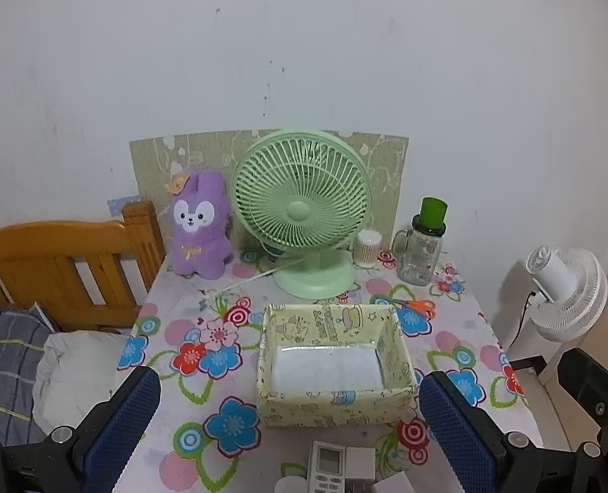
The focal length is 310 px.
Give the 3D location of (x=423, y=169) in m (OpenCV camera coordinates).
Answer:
(0.272, -0.181, 0.663)

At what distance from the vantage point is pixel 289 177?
42.9 cm

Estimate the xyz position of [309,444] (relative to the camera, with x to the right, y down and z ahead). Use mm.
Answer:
(10, 266, 361)

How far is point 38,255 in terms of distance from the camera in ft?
2.143

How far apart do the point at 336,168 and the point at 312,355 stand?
29.0cm

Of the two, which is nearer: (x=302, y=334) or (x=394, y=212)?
(x=302, y=334)

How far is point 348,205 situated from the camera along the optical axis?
45.2 centimetres

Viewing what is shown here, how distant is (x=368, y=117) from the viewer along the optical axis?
59.7 cm

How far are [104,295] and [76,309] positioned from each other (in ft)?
0.509

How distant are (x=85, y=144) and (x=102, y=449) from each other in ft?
2.386

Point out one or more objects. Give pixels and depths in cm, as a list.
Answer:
- swab jar [366, 247]: 67.2 cm
- green-lidded bottle [424, 242]: 59.7 cm
- white remote [325, 483]: 28.8 cm
- pale yellow box [335, 372]: 45.4 cm
- purple plush [200, 224]: 60.1 cm
- green desk fan [302, 214]: 45.8 cm

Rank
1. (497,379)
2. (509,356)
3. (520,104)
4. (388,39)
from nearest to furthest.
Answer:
(497,379), (388,39), (520,104), (509,356)

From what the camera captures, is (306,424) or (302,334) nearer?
(306,424)

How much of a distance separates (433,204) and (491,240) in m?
0.357

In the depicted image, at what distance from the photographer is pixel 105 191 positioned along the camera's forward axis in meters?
0.629

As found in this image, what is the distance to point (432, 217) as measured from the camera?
1.880ft

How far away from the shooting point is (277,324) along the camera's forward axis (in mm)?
465

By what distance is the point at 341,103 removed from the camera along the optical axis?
578 mm
